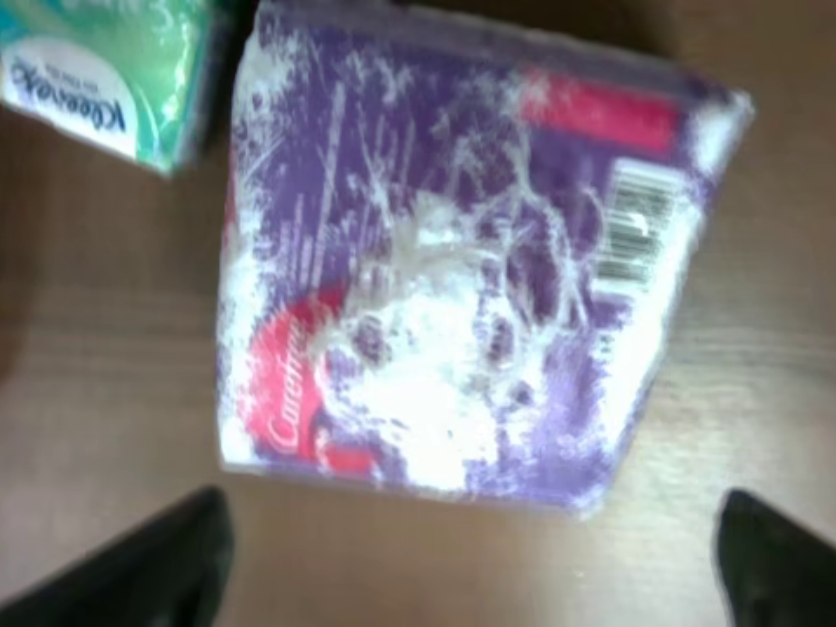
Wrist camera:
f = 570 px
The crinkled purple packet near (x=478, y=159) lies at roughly 0.130 metres from the camera.
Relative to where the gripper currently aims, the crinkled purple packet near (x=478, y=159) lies 0.001 metres right and 0.049 metres up.
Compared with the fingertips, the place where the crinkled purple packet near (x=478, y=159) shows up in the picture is higher.
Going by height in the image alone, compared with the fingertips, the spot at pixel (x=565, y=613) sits lower.
